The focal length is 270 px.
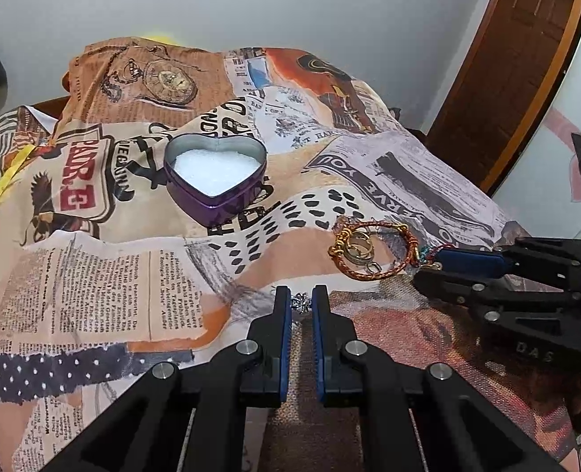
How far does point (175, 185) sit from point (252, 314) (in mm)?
138

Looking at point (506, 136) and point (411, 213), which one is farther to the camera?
point (506, 136)

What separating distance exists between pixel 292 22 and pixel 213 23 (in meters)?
0.41

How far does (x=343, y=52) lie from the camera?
4.359ft

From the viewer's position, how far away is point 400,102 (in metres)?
1.75

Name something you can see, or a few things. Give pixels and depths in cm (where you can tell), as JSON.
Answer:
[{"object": "wooden door", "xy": [516, 73]}, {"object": "small silver charm", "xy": [301, 303], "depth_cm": 14.2}, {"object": "purple heart-shaped tin", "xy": [213, 202], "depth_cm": 21.1}, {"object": "braided orange bracelet", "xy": [391, 271]}]

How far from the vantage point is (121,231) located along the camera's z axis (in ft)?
0.67

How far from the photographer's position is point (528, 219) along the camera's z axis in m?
0.85

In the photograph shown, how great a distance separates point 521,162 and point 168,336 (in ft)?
4.49

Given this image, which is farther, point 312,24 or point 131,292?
point 312,24

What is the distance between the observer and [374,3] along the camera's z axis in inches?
42.89

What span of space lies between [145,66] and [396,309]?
22.95 inches

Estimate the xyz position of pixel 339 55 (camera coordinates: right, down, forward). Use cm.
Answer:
(27.6, -106.1, 133.6)

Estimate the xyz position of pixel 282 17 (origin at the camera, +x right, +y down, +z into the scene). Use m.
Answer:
(-0.055, -1.108, 1.065)

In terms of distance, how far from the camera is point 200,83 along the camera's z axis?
0.52 meters

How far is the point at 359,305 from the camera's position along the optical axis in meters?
0.14

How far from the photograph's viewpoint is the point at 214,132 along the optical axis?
305 millimetres

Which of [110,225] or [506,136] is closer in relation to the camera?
[110,225]
